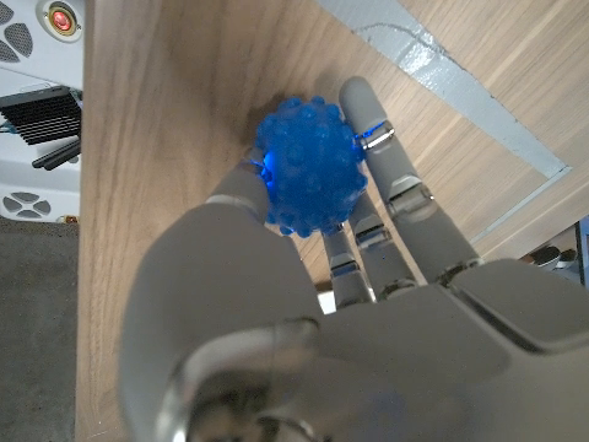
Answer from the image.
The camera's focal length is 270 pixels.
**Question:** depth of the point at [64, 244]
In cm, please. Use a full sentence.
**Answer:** Measured from the camera, the point at [64, 244] is 118.9 cm away.

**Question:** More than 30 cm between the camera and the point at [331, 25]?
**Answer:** no

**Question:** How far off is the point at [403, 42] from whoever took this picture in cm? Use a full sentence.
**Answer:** The camera sees the point at [403, 42] at a depth of 15.0 cm.

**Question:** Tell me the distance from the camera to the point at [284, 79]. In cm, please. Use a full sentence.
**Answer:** In this image, the depth of the point at [284, 79] is roughly 14.0 cm.

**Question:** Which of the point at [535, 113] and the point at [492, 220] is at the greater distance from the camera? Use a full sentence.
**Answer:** Of the point at [535, 113] and the point at [492, 220], the camera is farther from the point at [492, 220].

